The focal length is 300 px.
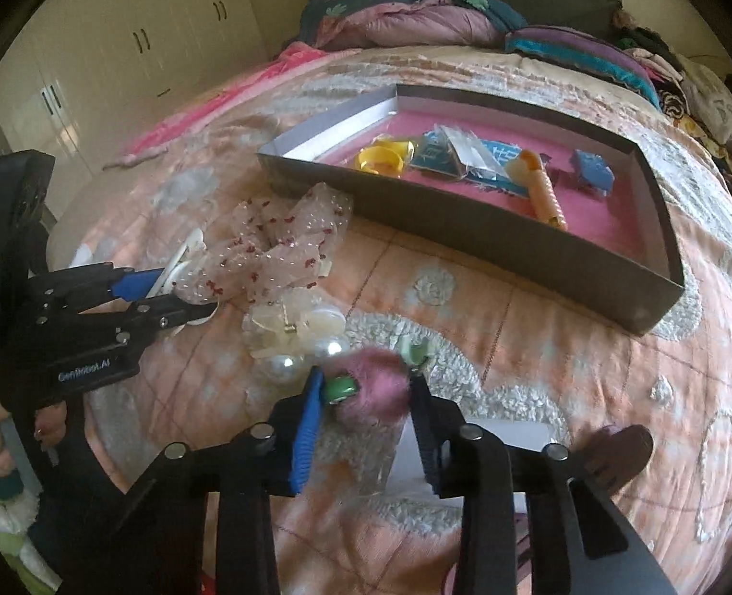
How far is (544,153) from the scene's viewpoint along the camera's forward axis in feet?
0.72

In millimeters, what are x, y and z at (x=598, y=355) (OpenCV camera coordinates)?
(116, 28, 111)

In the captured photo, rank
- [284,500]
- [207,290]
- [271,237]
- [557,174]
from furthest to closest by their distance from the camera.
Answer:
[557,174], [271,237], [207,290], [284,500]

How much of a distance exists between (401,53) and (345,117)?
82.2 centimetres

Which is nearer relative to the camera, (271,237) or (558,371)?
(558,371)

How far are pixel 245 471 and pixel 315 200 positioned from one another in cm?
14.1

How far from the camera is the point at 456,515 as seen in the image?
0.295 feet

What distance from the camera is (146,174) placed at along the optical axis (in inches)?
16.19

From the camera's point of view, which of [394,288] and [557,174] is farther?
[557,174]

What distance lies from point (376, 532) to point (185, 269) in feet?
0.53

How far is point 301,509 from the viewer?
101 mm

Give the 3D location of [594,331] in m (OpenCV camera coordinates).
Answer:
(0.118, 0.017, 0.118)

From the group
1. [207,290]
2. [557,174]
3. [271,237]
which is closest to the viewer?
[207,290]

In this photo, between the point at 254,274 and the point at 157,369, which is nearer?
the point at 254,274

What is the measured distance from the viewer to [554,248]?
11.6 centimetres

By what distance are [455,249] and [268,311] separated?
10.6cm

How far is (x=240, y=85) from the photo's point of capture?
647mm

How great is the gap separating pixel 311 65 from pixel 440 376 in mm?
1035

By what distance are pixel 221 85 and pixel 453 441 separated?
1582 millimetres

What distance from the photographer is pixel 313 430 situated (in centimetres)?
9.0

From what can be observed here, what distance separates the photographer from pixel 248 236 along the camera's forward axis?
0.16m

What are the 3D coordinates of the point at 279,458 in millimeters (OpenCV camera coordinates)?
(-23, 43, 67)

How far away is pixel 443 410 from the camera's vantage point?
0.289 ft
